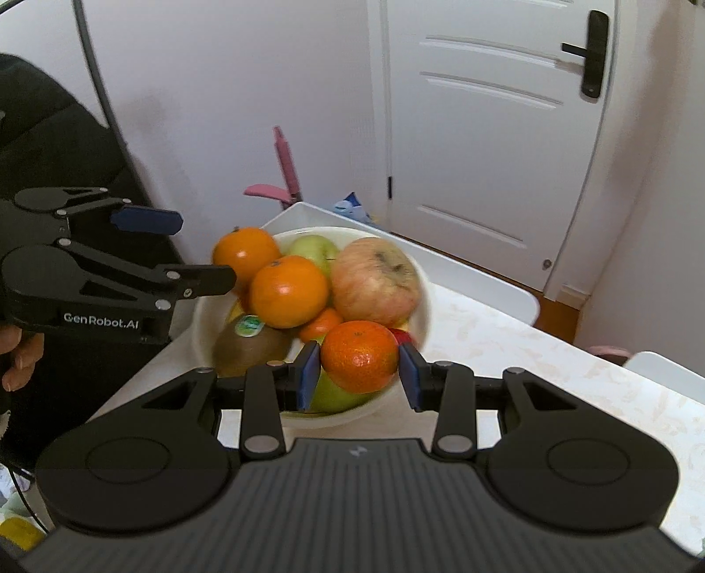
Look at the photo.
Work out how far the small mandarin at [359, 355] is from the camera's viewpoint. Give it in centimeters. Reply in plain English.
=> About 12.9cm.
How far off is the white bowl at [424, 282] from whoever took this picture in centimeters? Reply in plain English.
=> 27.1cm or so.
Straight-line distance, the white bowl at [424, 282] to the big pale red apple at [375, 280] in centimeters? Reply in plain English.
=> 6.1cm or so.
Is the big pale red apple at [375, 280] in excess of 50cm from the lens?
=> No.
Nearer to camera: the stickered kiwi at [249, 344], or the spot at [369, 144]? Reply in plain English.
=> The stickered kiwi at [249, 344] is the nearer one.
Of the spot at [190, 291] and the marbled tabletop at [551, 353], which sits deeper in the scene? Reply in plain English.
=> The marbled tabletop at [551, 353] is the more distant one.
